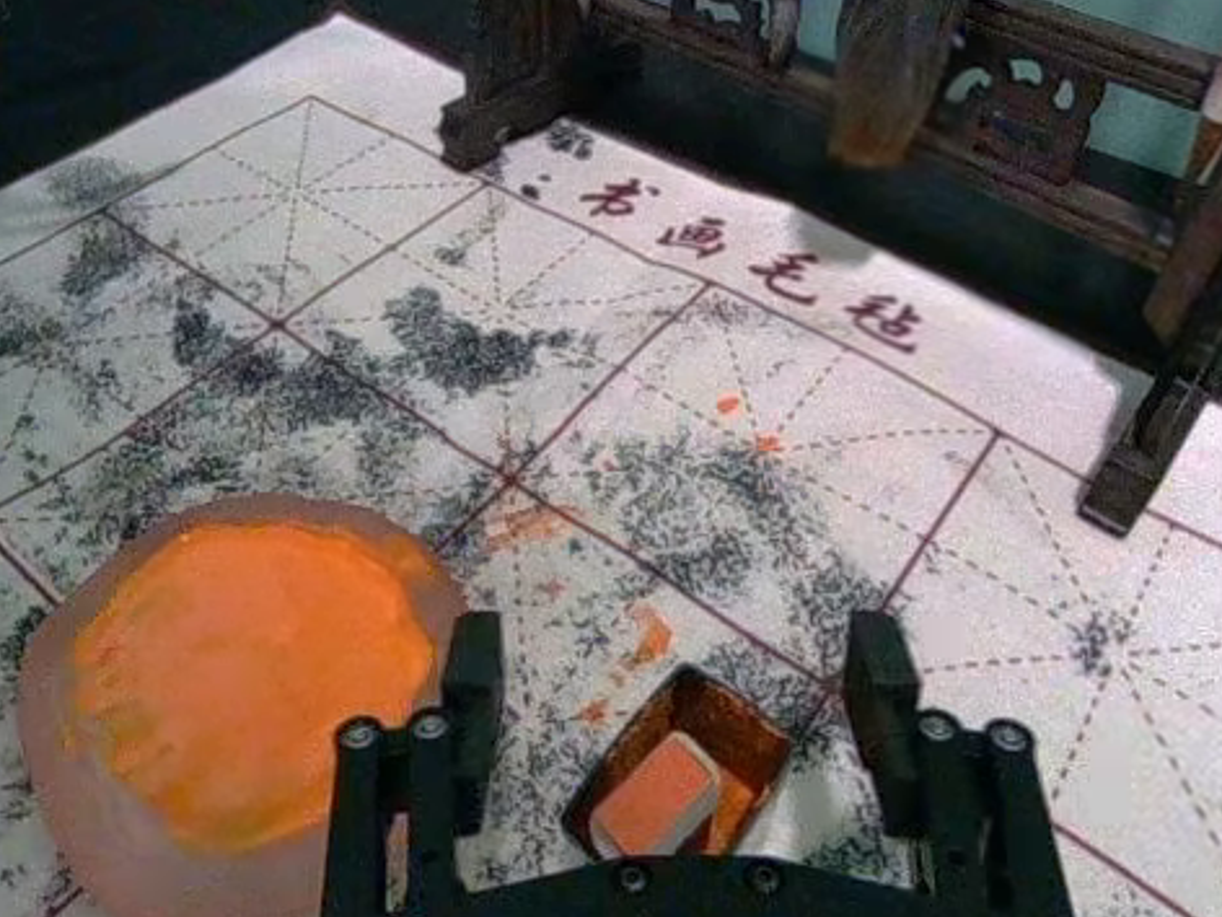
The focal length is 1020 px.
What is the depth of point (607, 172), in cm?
38.3
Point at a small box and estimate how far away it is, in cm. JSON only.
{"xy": [705, 703], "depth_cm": 19.3}
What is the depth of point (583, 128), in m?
0.404
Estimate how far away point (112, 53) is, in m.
0.444
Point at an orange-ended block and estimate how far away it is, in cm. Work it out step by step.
Location: (651, 804)
Endpoints: (627, 778), (688, 841)
Span in the image = √((688 - 627)² + (841 - 778)²) = 88 px
True span ≈ 1.3 cm
Depth = focal length · true span / span in the image = 1020 · 1.3 / 88 = 15.1 cm
